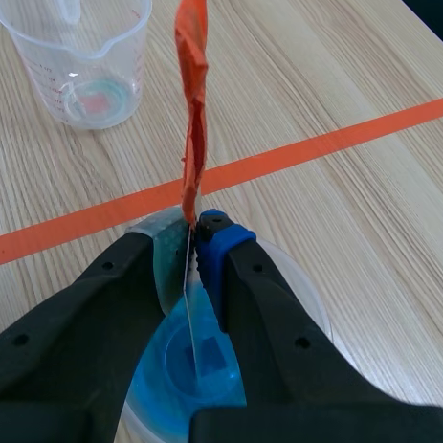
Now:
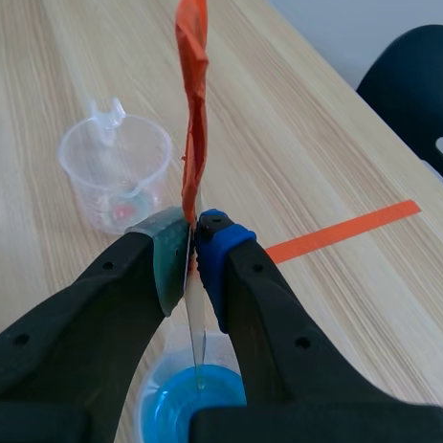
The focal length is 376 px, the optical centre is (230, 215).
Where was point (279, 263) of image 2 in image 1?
[290, 166]
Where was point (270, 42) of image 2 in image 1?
out of view
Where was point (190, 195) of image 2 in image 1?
on the gripper
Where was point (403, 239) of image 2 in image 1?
[436, 142]
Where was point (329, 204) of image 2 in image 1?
[349, 100]
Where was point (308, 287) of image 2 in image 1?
[326, 194]
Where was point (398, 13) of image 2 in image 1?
out of view
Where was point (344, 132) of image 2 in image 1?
[365, 21]
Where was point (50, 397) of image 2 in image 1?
on the gripper
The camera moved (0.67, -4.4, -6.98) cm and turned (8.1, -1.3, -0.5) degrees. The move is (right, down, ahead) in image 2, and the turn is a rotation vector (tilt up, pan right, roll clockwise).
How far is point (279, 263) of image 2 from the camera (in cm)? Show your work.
In image 1: (290, 166)
Lens distortion: small
With the camera's turn undone = (290, 166) rotated by (-8.1, 1.3, 0.5) degrees = (298, 220)
Disparity in y = 220 − 263 = -43 px
Pixels from centre = 220 − 215 = 5 px
Depth = (focal length × move down − pixels from centre × move ahead) ÷ disparity = (376 × (-4.4) − 5 × (-6.98)) ÷ (-43) = (-1654.4 − (-34.9)) ÷ (-43) = -1619.5 ÷ (-43) = 37.7 cm
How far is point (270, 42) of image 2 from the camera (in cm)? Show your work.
In image 1: out of view, so can't triangulate
Estimated depth ≈ 62.2 cm
